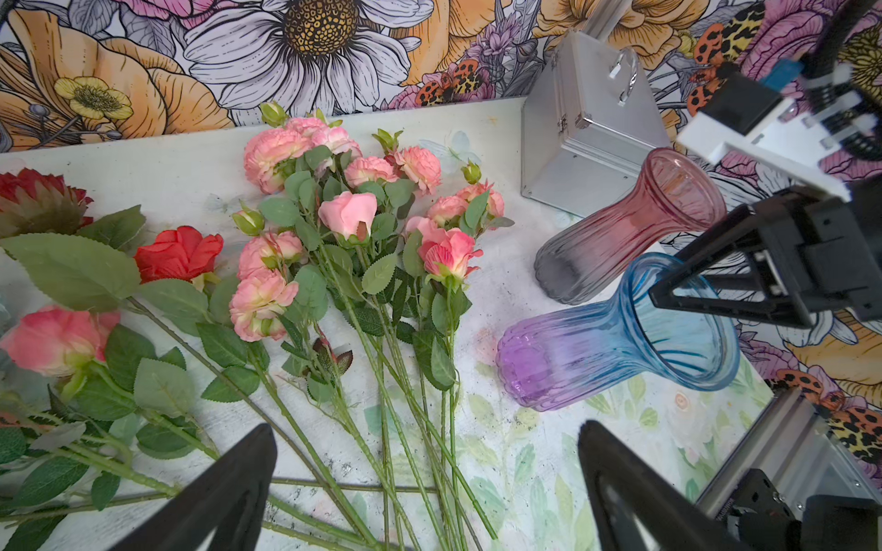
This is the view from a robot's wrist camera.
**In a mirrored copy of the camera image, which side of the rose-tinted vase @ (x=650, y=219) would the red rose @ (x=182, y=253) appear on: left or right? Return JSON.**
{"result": "right"}

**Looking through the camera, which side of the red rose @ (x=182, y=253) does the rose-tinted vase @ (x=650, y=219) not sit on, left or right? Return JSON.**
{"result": "left"}

